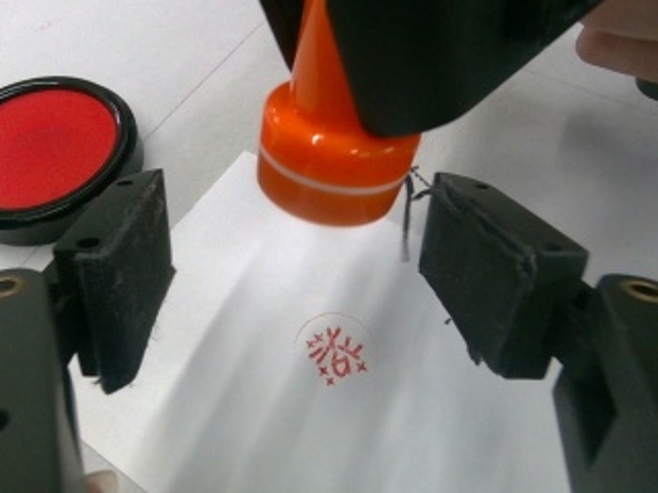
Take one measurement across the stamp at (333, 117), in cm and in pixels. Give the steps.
Actual size ≈ 2.5 cm
Endpoints: (271, 92), (416, 151)
Size in the image = √((416 - 271)² + (151 - 92)²) = 157 px
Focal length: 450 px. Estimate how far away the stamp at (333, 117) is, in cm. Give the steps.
Distance from the camera = focal length · actual size / size in the image = 450 · 2.5 / 157 = 7.2 cm
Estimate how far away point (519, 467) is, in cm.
11.3
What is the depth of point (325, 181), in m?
0.071
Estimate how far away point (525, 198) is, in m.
0.156
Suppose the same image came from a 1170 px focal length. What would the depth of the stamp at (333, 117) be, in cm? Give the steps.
Distance from the camera = focal length · actual size / size in the image = 1170 · 2.5 / 157 = 18.6 cm
